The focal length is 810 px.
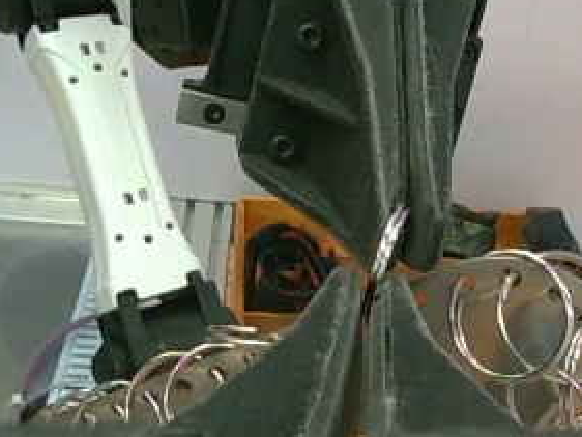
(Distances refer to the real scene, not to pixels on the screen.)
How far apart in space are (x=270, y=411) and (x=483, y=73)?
752mm

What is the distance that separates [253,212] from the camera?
0.829 meters

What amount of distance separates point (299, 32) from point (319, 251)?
0.526 metres

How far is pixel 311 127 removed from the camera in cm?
21.0

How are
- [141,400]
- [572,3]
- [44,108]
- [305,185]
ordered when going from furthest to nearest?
[44,108], [572,3], [141,400], [305,185]

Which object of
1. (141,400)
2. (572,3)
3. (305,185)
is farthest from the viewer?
(572,3)

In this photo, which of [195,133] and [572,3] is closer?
[572,3]

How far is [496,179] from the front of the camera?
865 millimetres

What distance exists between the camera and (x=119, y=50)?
0.560m

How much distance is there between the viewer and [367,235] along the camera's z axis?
16.3cm

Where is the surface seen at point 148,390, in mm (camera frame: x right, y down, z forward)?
(-86, 105, 518)

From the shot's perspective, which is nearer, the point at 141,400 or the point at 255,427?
the point at 255,427

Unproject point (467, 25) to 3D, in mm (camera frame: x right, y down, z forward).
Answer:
(42, -46, 187)

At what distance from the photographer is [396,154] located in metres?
0.161

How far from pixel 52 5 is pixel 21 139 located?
325 millimetres

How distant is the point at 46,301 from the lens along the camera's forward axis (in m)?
0.754

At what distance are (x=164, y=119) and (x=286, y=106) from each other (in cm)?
63.9

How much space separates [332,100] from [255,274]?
1.756ft

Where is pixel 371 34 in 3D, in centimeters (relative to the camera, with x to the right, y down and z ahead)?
(1.8, -4.0, 17.5)

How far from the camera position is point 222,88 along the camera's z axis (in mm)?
228

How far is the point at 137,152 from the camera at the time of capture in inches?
21.87

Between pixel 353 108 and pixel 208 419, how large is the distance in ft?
0.386
